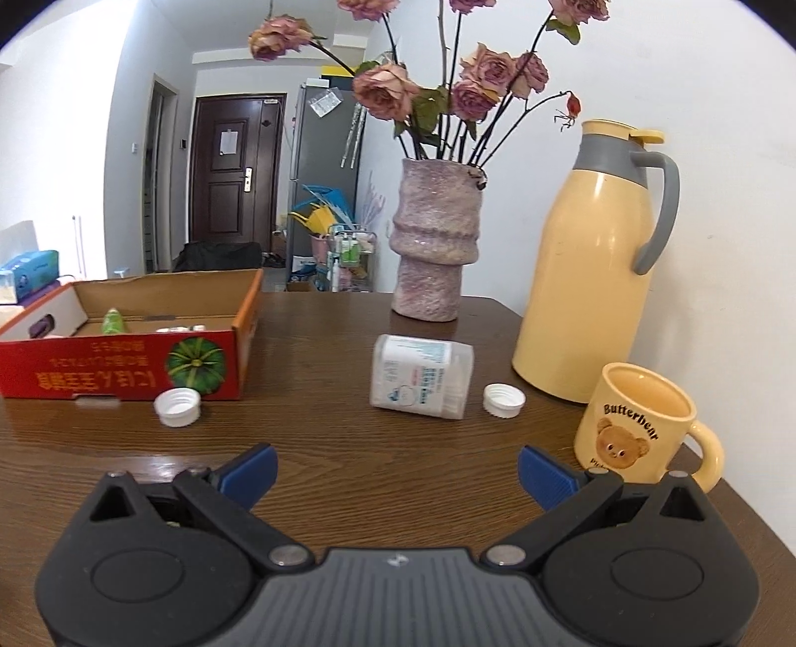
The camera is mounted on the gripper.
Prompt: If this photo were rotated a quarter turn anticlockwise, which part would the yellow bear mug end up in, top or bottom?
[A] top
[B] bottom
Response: [A] top

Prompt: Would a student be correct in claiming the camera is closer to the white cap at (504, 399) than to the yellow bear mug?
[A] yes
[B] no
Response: [B] no

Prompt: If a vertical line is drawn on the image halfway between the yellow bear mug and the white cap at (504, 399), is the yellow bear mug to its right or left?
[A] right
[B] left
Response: [A] right

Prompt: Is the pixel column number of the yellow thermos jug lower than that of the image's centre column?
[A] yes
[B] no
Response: [B] no

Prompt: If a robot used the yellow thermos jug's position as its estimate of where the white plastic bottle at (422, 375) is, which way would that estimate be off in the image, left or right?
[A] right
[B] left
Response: [A] right

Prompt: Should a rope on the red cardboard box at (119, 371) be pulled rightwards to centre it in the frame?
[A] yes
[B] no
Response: [A] yes

